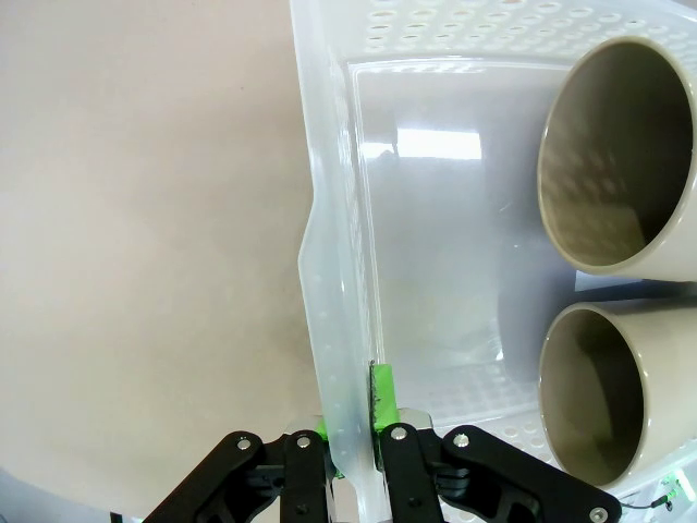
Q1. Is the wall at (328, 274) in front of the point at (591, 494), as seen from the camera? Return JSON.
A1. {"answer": false}

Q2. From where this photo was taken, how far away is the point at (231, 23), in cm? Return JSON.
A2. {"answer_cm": 15.5}

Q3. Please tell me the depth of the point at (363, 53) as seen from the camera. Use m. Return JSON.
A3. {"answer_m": 0.149}

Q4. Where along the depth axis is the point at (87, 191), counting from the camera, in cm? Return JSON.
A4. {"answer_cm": 18.3}

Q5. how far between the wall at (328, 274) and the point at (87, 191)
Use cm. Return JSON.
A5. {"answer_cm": 16.6}

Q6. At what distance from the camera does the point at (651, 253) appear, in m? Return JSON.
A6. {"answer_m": 0.097}

